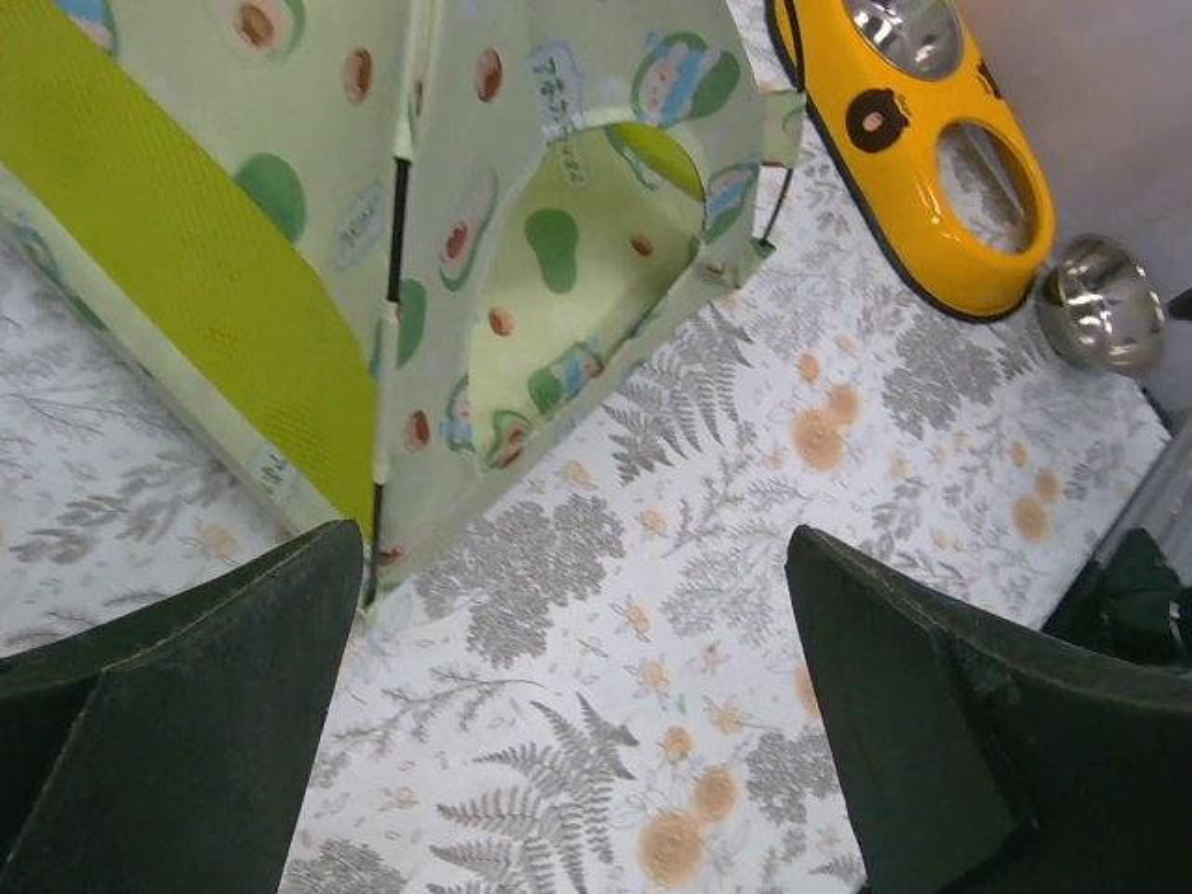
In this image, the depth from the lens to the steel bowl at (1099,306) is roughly 684 millimetres.
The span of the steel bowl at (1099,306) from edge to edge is 131 millimetres.
